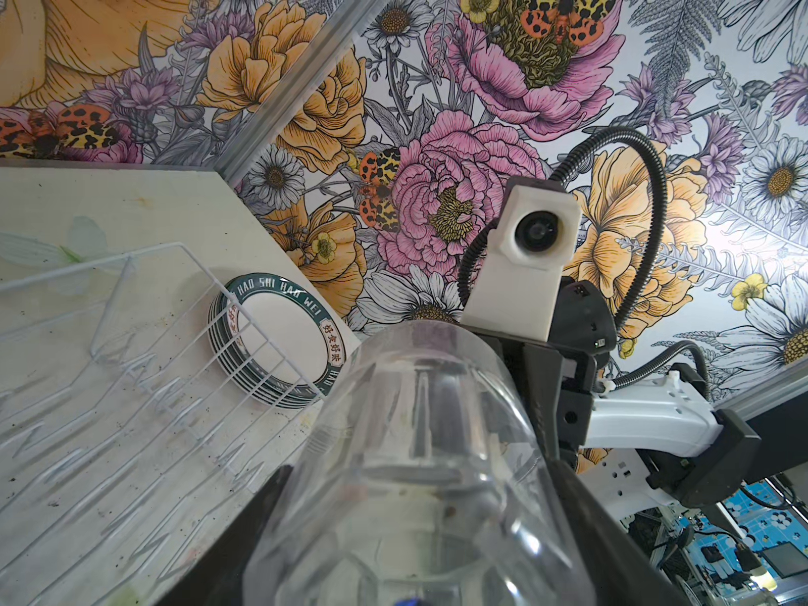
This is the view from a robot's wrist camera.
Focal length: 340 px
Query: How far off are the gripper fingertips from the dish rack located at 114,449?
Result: About 34.7 cm
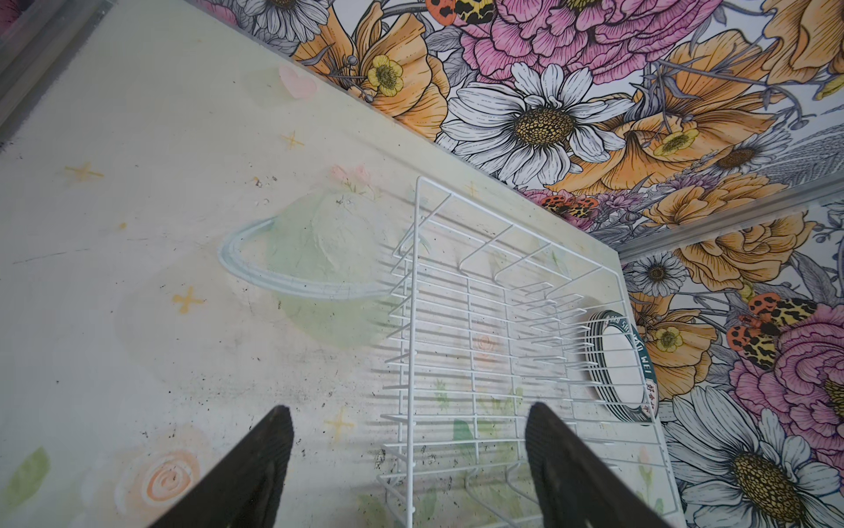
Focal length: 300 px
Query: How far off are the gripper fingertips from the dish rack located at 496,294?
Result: About 44.4 cm
